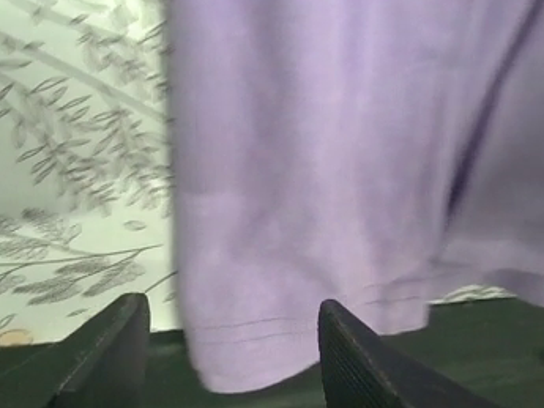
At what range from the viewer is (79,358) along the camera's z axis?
0.325 feet

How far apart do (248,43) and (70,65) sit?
4.4cm

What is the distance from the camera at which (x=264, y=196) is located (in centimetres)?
19.0

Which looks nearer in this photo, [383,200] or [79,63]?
[79,63]

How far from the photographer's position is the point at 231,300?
21.2 cm

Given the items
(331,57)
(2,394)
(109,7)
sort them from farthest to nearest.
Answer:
(331,57)
(109,7)
(2,394)

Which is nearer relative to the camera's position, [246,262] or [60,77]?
[60,77]

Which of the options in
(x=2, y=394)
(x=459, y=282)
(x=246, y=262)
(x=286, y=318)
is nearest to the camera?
(x=2, y=394)

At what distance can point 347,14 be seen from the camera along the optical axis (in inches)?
6.48

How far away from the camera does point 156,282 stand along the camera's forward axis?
0.194 m

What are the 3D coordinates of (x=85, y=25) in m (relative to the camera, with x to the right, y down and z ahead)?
(-0.042, -0.040, 0.139)

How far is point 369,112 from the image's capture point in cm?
18.8

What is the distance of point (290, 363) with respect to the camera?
23.0 cm

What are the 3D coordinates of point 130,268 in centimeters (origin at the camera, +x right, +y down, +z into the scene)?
(-4.3, 2.0, 18.6)

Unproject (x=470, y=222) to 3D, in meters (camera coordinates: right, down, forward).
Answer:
(0.073, 0.007, 0.233)

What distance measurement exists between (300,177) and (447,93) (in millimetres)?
52

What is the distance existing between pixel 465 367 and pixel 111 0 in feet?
0.824

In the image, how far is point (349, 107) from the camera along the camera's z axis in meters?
0.183

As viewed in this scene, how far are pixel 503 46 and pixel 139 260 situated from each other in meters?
0.128

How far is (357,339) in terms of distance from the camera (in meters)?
0.112

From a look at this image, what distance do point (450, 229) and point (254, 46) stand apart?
0.375 ft

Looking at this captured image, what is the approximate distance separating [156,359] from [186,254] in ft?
0.158

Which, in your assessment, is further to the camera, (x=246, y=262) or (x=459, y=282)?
(x=459, y=282)
